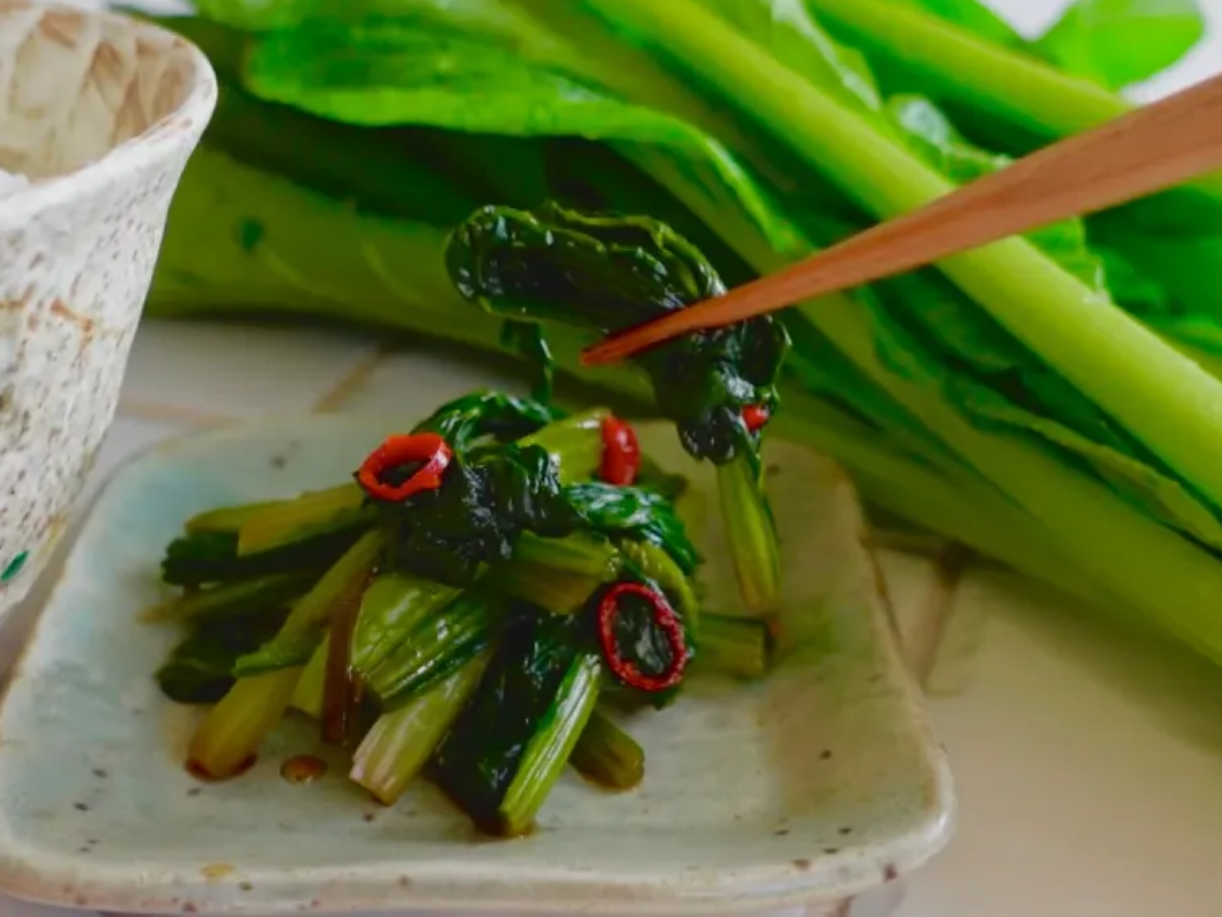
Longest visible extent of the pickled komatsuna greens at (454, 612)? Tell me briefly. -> 0.070 m or so.
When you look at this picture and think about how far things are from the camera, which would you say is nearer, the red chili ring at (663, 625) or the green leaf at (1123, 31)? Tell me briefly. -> The red chili ring, I think.
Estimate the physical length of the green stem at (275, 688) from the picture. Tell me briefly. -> 0.036 m.
